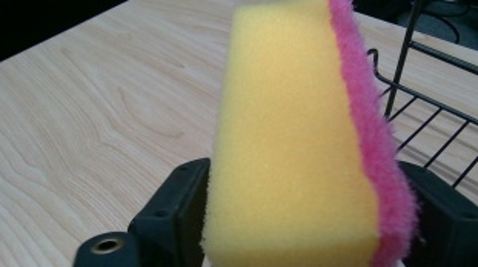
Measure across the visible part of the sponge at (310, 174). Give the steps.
Real size ≈ 2.4 cm
Edge pixels: (211, 174), (400, 174)
Size in the image = 400 - 211 = 189 px
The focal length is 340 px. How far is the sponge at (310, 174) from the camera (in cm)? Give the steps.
Distance from the camera = focal length · real size / size in the image = 340 · 2.4 / 189 = 4.3 cm
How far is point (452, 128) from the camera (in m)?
0.244
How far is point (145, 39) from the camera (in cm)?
36.0
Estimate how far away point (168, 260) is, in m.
0.072
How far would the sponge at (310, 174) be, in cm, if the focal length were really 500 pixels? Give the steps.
Distance from the camera = focal length · real size / size in the image = 500 · 2.4 / 189 = 6.3 cm
